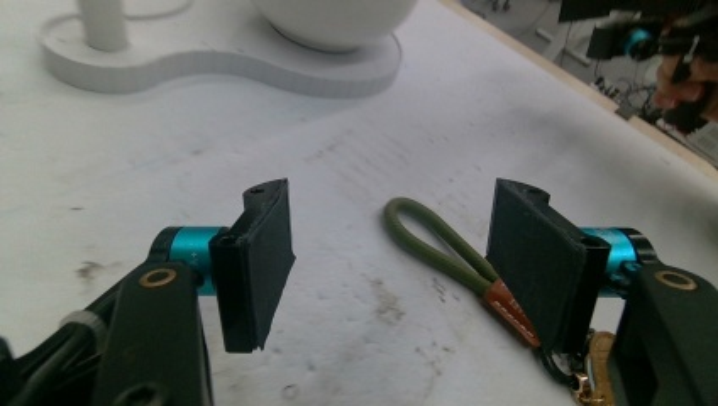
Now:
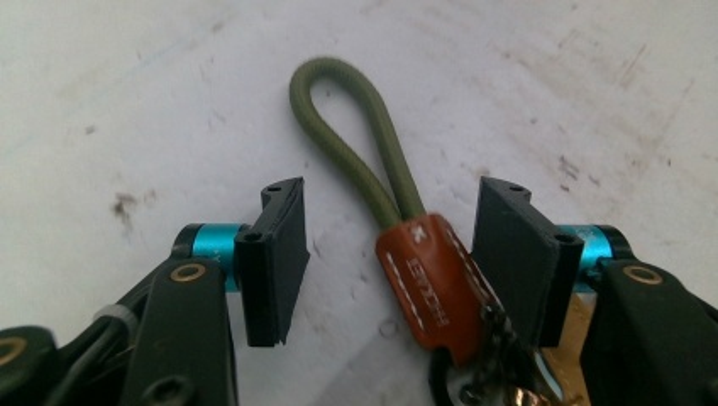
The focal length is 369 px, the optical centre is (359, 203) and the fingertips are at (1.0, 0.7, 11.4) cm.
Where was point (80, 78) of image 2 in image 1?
[78, 170]
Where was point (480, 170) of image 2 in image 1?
[376, 280]
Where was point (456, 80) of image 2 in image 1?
[366, 215]
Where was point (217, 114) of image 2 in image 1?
[184, 212]
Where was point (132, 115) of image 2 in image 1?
[115, 203]
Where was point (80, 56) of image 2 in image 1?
[83, 155]
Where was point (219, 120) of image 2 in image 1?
[185, 217]
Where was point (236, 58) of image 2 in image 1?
[207, 175]
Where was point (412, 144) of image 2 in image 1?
[328, 255]
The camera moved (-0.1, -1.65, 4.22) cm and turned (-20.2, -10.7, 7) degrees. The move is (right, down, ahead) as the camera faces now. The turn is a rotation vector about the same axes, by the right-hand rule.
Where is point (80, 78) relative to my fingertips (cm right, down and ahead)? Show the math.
Same point in image 1: (78, 170)
Lens distortion: small
Without the rotation = (78, 170) rotated by (20.2, 10.7, -7) degrees = (149, 72)
Parallax in x = 149 - 80 = 69 px
Pixels from centre = 149 - 359 = -210 px
Depth = (focal length * move right - pixels from centre * move ahead) / parallax = (369 * (-0.1) - (-210) * 4.22) / 69 = (-36.9 - (-886.2)) / 69 = 849.3 / 69 = 12.3 cm
Right of the camera = (x - centre x) * depth / focal length = (80 - 359) * 12.3 / 369 = -9.3 cm
Down from the camera = (y - centre y) * depth / focal length = (78 - 203) * 12.3 / 369 = -4.2 cm
Offset = (right, down, depth) - fingertips = (-9.3, -4.2, 12.3) - (1.0, 0.7, 11.4) = (-10.3, -4.9, 0.9) cm
Between the fingers? no
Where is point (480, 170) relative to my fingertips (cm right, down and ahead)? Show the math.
Same point in image 1: (376, 280)
Lens distortion: small
Without the rotation = (376, 280) rotated by (20.2, 10.7, -7) degrees = (448, 142)
Parallax in x = 448 - 480 = -32 px
Pixels from centre = 448 - 359 = 89 px
Depth = (focal length * move right - pixels from centre * move ahead) / parallax = (369 * (-0.1) - 89 * 4.22) / (-32) = (-36.9 - 375.58) / (-32) = -412.48 / (-32) = 12.9 cm
Right of the camera = (x - centre x) * depth / focal length = (480 - 359) * 12.9 / 369 = 4.2 cm
Down from the camera = (y - centre y) * depth / focal length = (170 - 203) * 12.9 / 369 = -1.2 cm
Offset = (right, down, depth) - fingertips = (4.2, -1.2, 12.9) - (1.0, 0.7, 11.4) = (3.2, -1.9, 1.5) cm
Between the fingers? no
